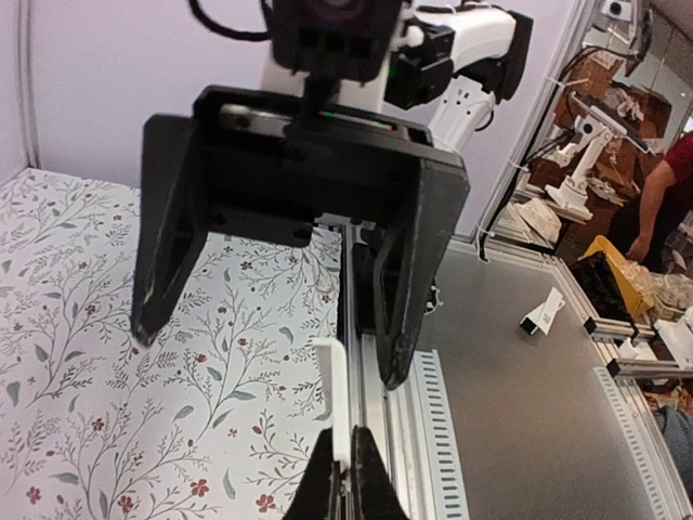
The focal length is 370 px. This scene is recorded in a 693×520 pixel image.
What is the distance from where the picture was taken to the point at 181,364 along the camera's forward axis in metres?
0.38

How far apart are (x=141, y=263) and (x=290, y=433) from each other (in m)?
0.31

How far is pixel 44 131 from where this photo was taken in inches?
23.54

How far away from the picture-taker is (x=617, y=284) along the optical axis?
0.92 m

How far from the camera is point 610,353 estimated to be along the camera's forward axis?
0.58 m

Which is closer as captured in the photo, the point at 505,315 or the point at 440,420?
the point at 440,420

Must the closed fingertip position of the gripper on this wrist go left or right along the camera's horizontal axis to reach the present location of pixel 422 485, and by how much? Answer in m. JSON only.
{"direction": "right", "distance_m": 0.083}

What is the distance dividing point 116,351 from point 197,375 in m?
0.10

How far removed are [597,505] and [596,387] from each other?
22.7cm

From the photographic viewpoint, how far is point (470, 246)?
2.489ft

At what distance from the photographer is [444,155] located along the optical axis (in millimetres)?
140

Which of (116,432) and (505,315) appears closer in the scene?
(116,432)

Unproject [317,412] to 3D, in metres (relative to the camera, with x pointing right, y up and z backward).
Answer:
(-0.028, -0.173, -0.380)

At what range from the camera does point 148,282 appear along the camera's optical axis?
103mm

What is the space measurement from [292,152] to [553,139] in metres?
0.67

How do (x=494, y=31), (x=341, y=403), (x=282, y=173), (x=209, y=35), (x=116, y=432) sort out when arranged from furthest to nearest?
(x=209, y=35) → (x=494, y=31) → (x=116, y=432) → (x=282, y=173) → (x=341, y=403)

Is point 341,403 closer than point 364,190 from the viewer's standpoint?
Yes

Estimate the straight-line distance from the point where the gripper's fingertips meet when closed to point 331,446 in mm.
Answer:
15

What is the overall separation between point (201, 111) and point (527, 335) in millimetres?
608

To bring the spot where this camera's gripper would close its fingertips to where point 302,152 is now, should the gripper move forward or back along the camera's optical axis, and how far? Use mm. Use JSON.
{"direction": "forward", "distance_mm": 42}

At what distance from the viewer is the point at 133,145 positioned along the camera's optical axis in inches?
24.99

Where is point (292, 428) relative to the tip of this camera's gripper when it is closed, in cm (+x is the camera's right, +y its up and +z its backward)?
(-5.3, -13.1, -26.4)

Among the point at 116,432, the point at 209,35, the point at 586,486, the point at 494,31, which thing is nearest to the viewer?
the point at 116,432

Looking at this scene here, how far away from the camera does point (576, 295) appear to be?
72.8 centimetres

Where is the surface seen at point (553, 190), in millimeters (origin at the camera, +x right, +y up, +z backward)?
(743, 228, -1149)

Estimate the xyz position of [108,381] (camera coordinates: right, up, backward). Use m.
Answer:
(-0.254, -0.138, -0.330)

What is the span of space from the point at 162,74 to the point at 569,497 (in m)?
0.91
